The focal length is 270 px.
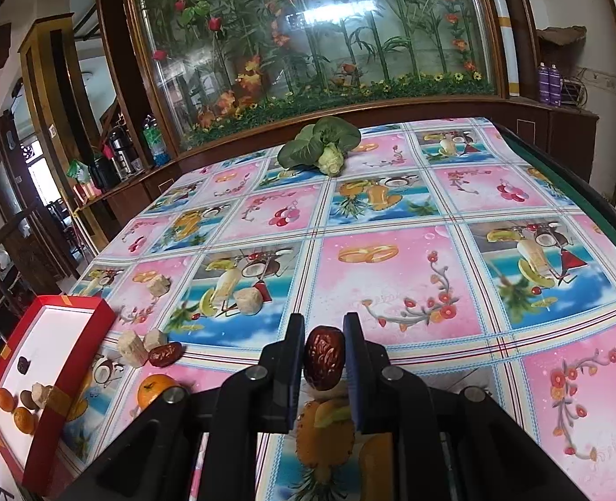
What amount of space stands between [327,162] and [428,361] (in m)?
0.325

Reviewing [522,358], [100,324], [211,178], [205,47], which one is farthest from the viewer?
[205,47]

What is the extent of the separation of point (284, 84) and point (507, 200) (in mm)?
1238

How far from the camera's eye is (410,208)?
0.281 m

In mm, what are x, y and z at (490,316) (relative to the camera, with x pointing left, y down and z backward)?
(-123, 45, -149)

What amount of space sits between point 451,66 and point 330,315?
1.382m

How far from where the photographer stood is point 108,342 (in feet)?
0.750

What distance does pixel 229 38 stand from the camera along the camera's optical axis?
1.006m

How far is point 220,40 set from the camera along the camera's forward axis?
1.014 metres

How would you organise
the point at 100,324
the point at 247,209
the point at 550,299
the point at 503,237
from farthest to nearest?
the point at 247,209 > the point at 100,324 > the point at 503,237 > the point at 550,299

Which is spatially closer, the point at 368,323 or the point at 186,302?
the point at 368,323

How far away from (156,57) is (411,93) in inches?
54.86

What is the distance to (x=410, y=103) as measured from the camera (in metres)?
1.027

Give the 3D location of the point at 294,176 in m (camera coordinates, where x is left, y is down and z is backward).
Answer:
(0.023, -0.127, -0.452)

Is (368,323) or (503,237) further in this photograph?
(503,237)

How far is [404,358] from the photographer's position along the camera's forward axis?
0.489 feet

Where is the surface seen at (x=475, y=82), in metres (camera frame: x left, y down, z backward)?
(-0.796, -0.816, -0.932)

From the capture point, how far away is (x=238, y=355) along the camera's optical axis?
7.27 inches

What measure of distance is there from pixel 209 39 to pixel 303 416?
155.8 cm

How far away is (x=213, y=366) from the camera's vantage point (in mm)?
180

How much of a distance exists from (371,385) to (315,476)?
86 mm

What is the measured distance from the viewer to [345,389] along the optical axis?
14.4 cm

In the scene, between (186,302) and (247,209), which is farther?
(247,209)
